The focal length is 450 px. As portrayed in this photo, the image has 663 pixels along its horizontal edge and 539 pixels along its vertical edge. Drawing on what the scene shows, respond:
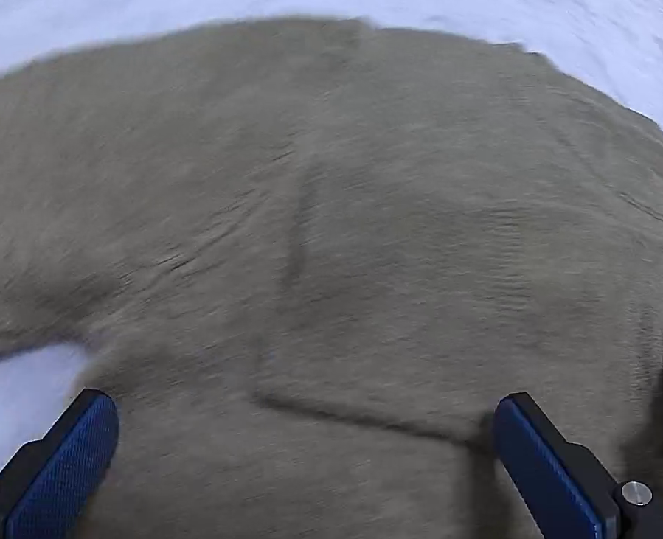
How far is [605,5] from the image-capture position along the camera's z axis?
332mm

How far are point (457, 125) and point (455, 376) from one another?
0.331ft

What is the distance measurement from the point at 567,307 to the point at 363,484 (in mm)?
89

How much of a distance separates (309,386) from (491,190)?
95 millimetres

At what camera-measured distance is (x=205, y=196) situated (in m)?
0.127

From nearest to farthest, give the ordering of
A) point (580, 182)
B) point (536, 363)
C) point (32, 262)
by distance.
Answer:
point (32, 262), point (536, 363), point (580, 182)

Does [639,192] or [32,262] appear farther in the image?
[639,192]

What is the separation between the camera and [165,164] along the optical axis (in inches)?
5.13

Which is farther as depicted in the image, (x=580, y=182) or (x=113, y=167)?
(x=580, y=182)

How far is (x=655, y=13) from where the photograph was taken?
1.242ft

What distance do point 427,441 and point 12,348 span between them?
11.7 centimetres

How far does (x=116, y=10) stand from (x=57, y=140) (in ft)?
0.370

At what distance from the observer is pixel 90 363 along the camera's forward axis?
106mm

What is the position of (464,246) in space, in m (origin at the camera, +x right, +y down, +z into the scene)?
(0.042, -0.007, 0.138)

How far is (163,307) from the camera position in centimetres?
10.8

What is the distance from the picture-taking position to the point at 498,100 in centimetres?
18.9

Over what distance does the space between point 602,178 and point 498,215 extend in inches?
3.20

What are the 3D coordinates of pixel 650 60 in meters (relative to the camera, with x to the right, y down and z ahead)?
(0.279, -0.177, 0.291)

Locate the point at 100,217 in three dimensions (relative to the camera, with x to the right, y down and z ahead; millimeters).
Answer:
(-66, -15, 118)

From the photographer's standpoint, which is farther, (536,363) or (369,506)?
(536,363)

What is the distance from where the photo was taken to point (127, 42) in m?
0.171

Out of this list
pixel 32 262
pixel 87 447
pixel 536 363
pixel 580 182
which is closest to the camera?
pixel 87 447

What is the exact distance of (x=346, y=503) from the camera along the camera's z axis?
0.103m
